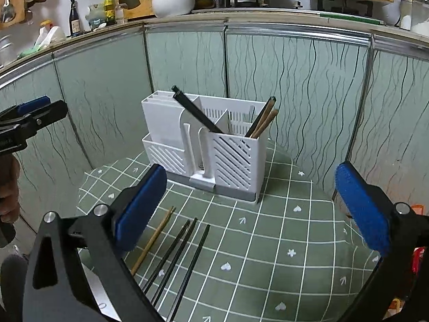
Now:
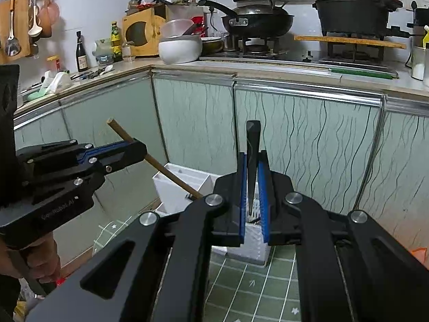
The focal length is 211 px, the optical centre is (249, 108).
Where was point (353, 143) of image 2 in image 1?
[344, 83]
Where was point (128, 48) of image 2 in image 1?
[121, 11]
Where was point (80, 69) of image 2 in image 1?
[72, 33]
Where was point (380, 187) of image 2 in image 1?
[373, 132]
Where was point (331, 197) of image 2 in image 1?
[323, 144]
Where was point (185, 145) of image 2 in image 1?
hidden
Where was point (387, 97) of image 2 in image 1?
[375, 36]
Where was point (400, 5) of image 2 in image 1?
out of view
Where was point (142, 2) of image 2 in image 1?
out of view
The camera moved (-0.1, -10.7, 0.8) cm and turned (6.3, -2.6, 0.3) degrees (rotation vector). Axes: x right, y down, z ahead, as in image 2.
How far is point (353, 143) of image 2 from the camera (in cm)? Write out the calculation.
In image 1: (344, 83)
Lens distortion: too large to triangulate
Depth by eye ≈ 52.4 cm
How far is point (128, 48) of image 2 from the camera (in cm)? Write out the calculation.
In image 1: (121, 11)
Lens distortion: too large to triangulate
Depth by eye ≈ 109.1 cm
